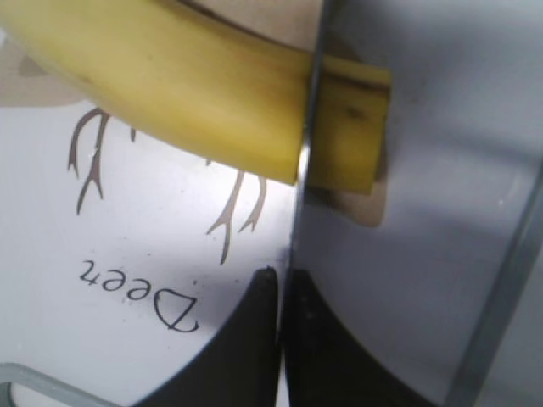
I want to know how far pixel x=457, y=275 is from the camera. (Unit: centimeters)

That's 12.4 centimeters.

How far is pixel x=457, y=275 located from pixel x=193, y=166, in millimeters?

They're about 86 millimeters apart.

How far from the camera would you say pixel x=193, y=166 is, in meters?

Estimated at 0.130 meters.

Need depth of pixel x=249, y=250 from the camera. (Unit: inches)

5.2 inches, roughly.

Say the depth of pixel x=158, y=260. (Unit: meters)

The depth is 0.138 meters.

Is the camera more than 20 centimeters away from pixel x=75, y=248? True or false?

False

